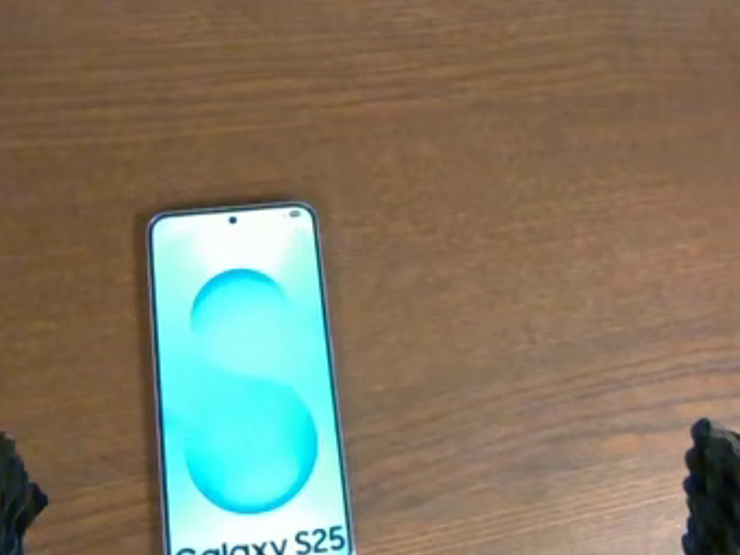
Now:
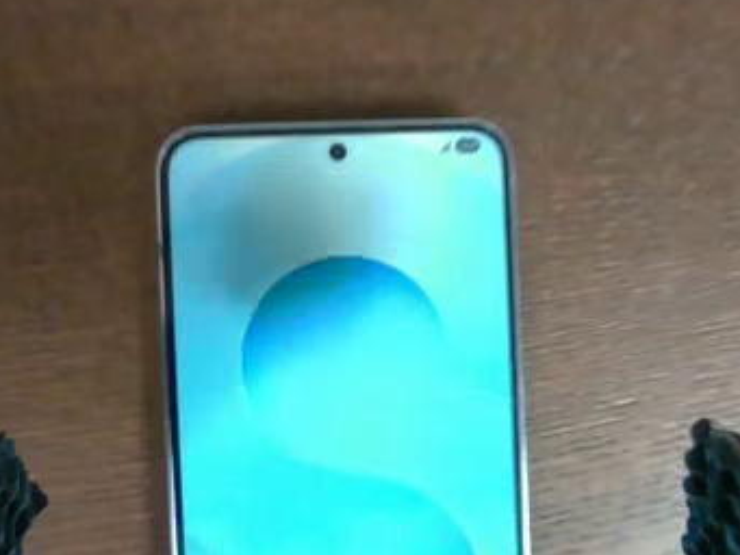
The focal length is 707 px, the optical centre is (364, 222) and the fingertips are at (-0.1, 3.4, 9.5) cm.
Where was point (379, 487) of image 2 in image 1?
[261, 382]
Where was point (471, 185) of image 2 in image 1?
[297, 232]
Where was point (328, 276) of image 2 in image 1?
[231, 278]
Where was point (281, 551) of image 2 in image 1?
[213, 416]
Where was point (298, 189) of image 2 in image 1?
[214, 237]
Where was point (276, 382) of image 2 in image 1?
[208, 332]
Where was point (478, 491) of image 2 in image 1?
[311, 382]
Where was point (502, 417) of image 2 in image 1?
[320, 344]
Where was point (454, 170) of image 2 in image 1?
[289, 225]
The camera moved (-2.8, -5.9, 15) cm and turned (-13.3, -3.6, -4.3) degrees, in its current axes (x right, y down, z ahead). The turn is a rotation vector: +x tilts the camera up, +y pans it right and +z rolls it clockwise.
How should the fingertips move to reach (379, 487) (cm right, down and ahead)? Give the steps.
Same point in image 1: (261, 382)
Lens distortion: small
With the camera's turn undone = (261, 382) rotated by (13.3, 3.6, 4.3) degrees = (303, 209)
Disparity in y = 209 - 487 = -278 px
Pixels from centre = 209 - 222 = -13 px
Depth = (focal length * move down - pixels from centre * move ahead) / disparity = (707 * (-5.9) - (-13) * 15) / (-278) = (-4171.3 - (-195)) / (-278) = -3976.3 / (-278) = 14.3 cm
Right of the camera = (x - centre x) * depth / focal length = (379 - 364) * 14.3 / 707 = 0.3 cm
Down from the camera = (y - centre y) * depth / focal length = (487 - 222) * 14.3 / 707 = 5.4 cm
From the fingertips = (right, down, depth) - fingertips = (0.3, 5.4, 14.3) - (-0.1, 3.4, 9.5) = (0.4, 2.0, 4.8) cm
Would the fingertips close on that exact spot? no
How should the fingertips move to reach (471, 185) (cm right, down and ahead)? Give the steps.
Same point in image 1: (297, 232)
Lens distortion: small
With the camera's turn undone = (297, 232) rotated by (13.3, 3.6, 4.3) degrees = (346, 62)
Disparity in x = 346 - 471 = -125 px
Pixels from centre = 346 - 364 = -18 px
Depth = (focal length * move right - pixels from centre * move ahead) / disparity = (707 * (-2.8) - (-18) * 15) / (-125) = (-1979.6 - (-270)) / (-125) = -1709.6 / (-125) = 13.7 cm
Right of the camera = (x - centre x) * depth / focal length = (471 - 364) * 13.7 / 707 = 2.1 cm
Down from the camera = (y - centre y) * depth / focal length = (185 - 222) * 13.7 / 707 = -0.7 cm
From the fingertips = (right, down, depth) - fingertips = (2.1, -0.7, 13.7) - (-0.1, 3.4, 9.5) = (2.2, -4.1, 4.2) cm
Would the fingertips close on that exact spot? no
